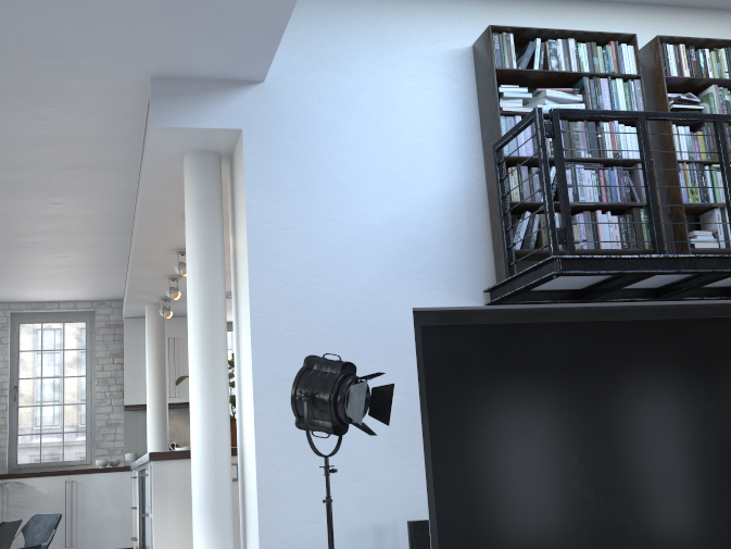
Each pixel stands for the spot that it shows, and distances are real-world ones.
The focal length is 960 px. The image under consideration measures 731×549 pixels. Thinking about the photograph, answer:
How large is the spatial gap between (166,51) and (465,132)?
1.94m

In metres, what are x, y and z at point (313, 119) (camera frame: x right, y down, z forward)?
(-0.32, -0.95, 5.84)

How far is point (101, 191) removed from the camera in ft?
25.5

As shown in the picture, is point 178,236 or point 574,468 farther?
point 178,236

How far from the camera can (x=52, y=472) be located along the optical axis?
1131 cm

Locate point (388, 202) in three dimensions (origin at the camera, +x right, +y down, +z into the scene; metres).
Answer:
(0.14, -0.44, 5.85)

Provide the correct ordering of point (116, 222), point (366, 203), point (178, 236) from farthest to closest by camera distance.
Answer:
point (116, 222) > point (178, 236) > point (366, 203)

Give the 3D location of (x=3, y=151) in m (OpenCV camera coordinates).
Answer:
(-2.53, -0.86, 6.70)

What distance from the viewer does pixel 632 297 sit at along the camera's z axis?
6.10 meters

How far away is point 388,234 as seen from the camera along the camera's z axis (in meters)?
5.81

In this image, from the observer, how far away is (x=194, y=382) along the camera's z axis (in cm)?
578

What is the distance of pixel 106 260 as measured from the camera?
402 inches

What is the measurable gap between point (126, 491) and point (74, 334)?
7.22ft

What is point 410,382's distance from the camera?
565 cm

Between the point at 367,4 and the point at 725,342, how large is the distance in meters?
3.23

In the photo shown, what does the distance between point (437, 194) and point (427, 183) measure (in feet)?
0.30

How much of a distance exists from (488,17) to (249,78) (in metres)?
1.69

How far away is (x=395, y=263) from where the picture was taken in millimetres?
5782

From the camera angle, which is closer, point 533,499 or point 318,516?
point 318,516

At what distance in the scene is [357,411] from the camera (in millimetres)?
4634

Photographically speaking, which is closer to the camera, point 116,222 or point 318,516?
point 318,516

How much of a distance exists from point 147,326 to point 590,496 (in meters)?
6.58

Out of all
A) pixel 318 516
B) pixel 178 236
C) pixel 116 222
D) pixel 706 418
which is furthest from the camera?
pixel 116 222
